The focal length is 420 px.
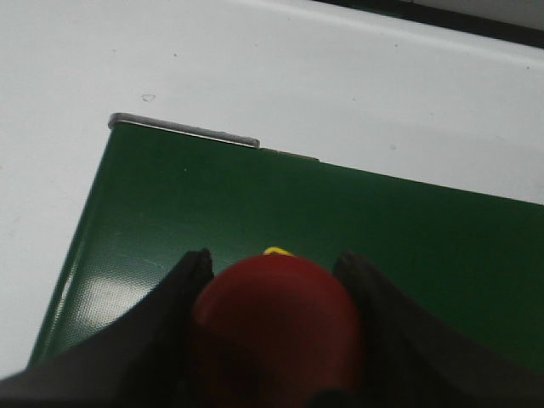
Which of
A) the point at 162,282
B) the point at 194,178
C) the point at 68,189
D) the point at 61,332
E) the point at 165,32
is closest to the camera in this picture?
the point at 162,282

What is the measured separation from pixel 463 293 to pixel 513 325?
2.7 cm

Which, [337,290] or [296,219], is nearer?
[337,290]

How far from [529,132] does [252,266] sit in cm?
30.0

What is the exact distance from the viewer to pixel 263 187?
0.21m

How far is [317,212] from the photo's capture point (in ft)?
0.70

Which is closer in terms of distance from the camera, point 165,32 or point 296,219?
point 296,219

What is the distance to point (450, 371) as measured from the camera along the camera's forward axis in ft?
0.22

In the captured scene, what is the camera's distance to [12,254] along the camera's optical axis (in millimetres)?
257

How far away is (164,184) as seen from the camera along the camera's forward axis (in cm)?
20.9

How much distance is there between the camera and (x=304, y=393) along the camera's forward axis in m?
0.09

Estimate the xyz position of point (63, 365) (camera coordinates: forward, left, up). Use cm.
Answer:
(6.6, 3.3, -2.9)

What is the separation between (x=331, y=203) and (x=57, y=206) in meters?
0.18

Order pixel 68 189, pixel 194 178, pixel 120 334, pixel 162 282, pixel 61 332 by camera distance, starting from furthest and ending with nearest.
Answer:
pixel 68 189
pixel 194 178
pixel 61 332
pixel 162 282
pixel 120 334

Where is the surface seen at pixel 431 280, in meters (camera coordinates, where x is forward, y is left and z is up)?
(0.206, -0.078, -0.047)

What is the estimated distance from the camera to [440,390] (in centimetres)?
6.6

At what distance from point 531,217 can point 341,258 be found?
15.4cm

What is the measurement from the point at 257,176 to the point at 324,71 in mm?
142

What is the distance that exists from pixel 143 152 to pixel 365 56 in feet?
0.66

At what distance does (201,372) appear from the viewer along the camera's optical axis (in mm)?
94

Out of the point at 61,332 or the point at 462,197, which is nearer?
the point at 61,332

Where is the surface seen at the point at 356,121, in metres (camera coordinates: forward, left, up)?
(0.308, -0.062, 0.047)

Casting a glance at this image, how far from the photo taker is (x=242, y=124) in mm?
299
